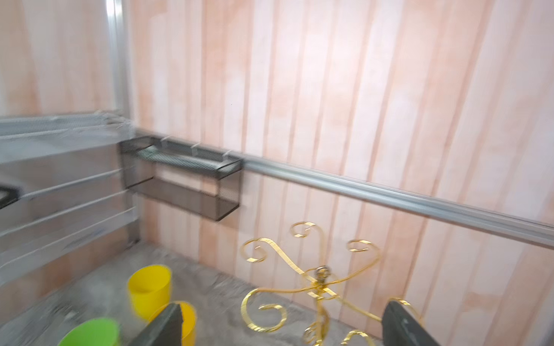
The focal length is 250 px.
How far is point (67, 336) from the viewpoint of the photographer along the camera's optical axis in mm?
424

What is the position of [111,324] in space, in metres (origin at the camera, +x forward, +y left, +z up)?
(0.451, 0.290, -0.251)

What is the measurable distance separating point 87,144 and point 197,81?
31.7cm

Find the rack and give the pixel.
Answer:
[319,287]

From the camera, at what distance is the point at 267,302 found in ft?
2.408

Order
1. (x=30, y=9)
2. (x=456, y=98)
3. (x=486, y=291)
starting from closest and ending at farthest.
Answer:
1. (x=456, y=98)
2. (x=486, y=291)
3. (x=30, y=9)

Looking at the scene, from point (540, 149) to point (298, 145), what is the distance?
0.483 metres

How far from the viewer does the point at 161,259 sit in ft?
2.836

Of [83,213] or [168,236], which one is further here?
[168,236]

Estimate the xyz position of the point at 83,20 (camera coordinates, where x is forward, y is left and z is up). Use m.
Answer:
(0.698, 0.525, 0.390)

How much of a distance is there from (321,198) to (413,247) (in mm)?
246

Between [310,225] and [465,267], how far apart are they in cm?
36.6

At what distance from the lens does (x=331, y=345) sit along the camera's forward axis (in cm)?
63.2

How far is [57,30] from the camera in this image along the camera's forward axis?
650mm

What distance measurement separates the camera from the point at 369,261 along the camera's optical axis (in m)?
0.653

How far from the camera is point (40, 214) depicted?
63.0 centimetres

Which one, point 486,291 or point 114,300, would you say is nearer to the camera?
point 486,291

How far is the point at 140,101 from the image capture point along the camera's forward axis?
32.32 inches
